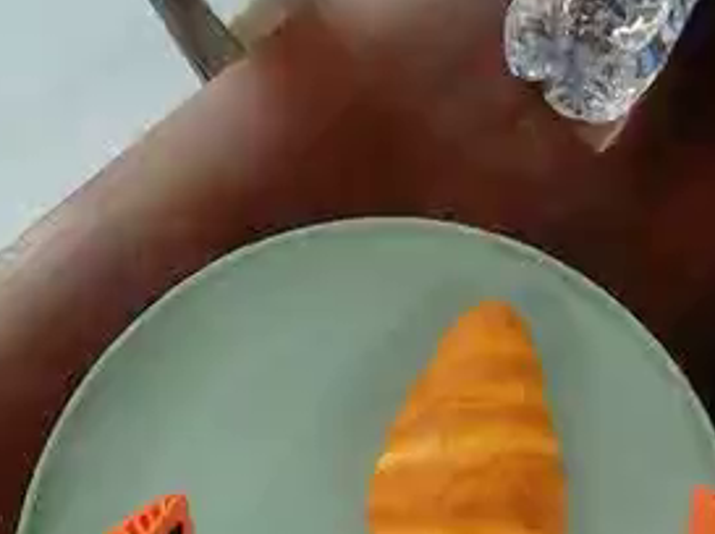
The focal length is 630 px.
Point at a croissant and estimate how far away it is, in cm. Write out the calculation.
Pixel: (464, 482)
Opposite edges: (367, 516), (564, 516)
Apparent size = 564 - 367 = 197 px
Physical size: about 6.4 cm
Depth = focal length * physical size / apparent size = 630 * 6.4 / 197 = 20.5 cm
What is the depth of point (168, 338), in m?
0.243
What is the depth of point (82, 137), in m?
1.077
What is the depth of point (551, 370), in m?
0.245
